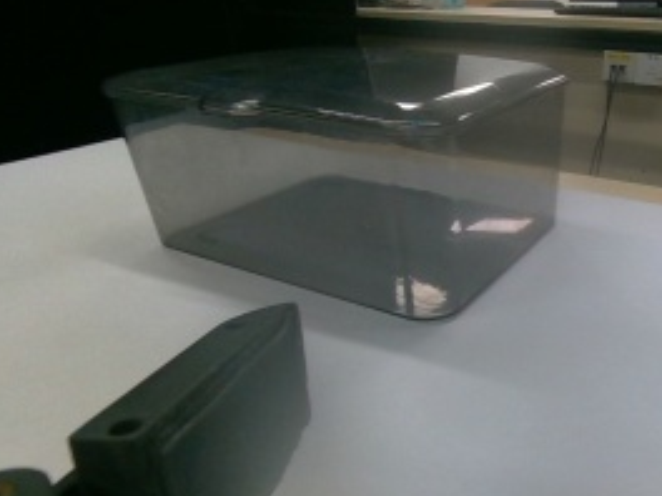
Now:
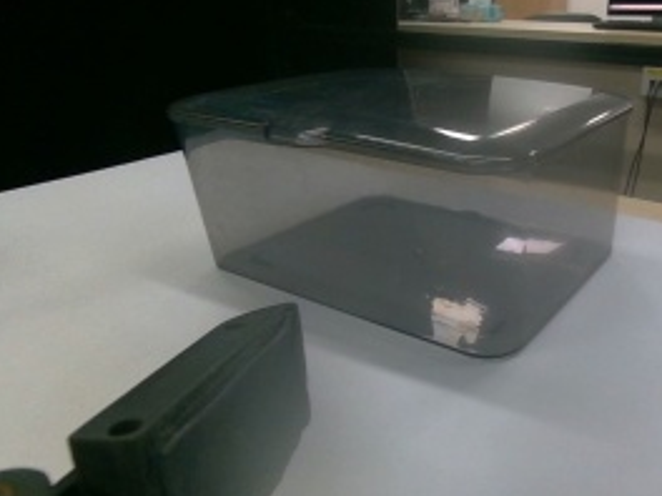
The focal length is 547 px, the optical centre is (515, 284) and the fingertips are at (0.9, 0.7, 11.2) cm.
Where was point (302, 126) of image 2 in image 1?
[236, 97]
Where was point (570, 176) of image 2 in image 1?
[505, 144]
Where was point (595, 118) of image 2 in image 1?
[532, 88]
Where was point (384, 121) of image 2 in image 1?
[317, 91]
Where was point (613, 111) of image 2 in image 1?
[551, 81]
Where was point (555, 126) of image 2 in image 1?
[489, 94]
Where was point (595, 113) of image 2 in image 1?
[532, 84]
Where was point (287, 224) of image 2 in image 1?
[229, 199]
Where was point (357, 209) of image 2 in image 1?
[306, 189]
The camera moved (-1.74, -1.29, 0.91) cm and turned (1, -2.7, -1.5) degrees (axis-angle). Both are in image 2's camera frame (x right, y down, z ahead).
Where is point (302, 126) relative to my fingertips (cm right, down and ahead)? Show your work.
In image 1: (236, 97)
Lens distortion: small
Corrected for the turn = (236, 97) rotated by (-1, 2.7, 1.5) degrees = (274, 105)
Shift in x = 274 - 302 = -28 px
Pixels from centre = 274 - 515 = -241 px
Depth = (focal length * move right - pixels from centre * move ahead) / shift = (547 * (-1.74) - (-241) * 0.91) / (-28) = (-951.78 - (-219.31)) / (-28) = -732.47 / (-28) = 26.2 cm
Right of the camera ≈ -10.3 cm
Down from the camera ≈ -7.7 cm
From the fingertips = (right, down, depth) - fingertips = (-10.3, -7.7, 26.2) - (0.9, 0.7, 11.2) = (-11.2, -8.4, 15.0) cm
Is that point where the fingertips would close? no
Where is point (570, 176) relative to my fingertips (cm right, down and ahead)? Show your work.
In image 1: (505, 144)
Lens distortion: small
Corrected for the turn = (505, 144) rotated by (-1, 2.7, 1.5) degrees = (534, 154)
Shift in x = 534 - 570 = -36 px
Pixels from centre = 534 - 515 = 19 px
Depth = (focal length * move right - pixels from centre * move ahead) / shift = (547 * (-1.74) - 19 * 0.91) / (-36) = (-951.78 - 17.29) / (-36) = -969.07 / (-36) = 26.9 cm
Right of the camera = (x - centre x) * depth / focal length = (570 - 515) * 26.9 / 547 = 2.7 cm
Down from the camera = (y - centre y) * depth / focal length = (176 - 284) * 26.9 / 547 = -5.3 cm
From the fingertips = (right, down, depth) - fingertips = (2.7, -5.3, 26.9) - (0.9, 0.7, 11.2) = (1.8, -6.0, 15.7) cm
Is that point where the fingertips would close? no
